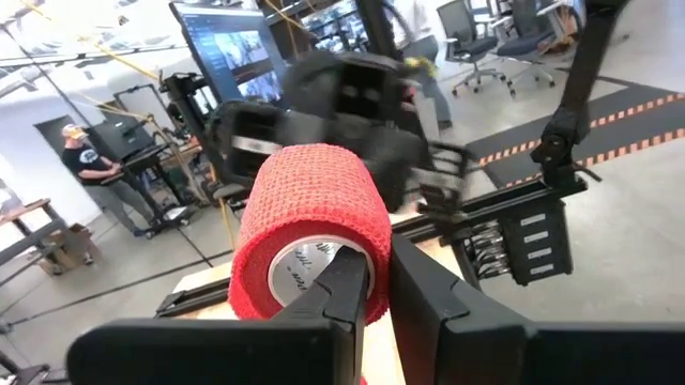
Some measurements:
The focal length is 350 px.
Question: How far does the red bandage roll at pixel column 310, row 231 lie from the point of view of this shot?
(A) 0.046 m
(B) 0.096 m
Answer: (B) 0.096 m

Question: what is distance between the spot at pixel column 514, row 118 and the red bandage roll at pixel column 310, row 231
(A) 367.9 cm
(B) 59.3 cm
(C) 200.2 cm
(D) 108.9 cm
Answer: (A) 367.9 cm

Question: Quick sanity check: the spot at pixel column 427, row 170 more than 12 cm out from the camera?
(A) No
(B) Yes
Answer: (B) Yes

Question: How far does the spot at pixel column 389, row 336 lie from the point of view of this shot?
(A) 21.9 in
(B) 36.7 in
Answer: (A) 21.9 in

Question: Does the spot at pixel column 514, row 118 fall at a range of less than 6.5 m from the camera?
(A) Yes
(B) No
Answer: (A) Yes

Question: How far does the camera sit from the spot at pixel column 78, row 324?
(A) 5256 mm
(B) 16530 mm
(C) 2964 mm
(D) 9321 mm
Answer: (C) 2964 mm

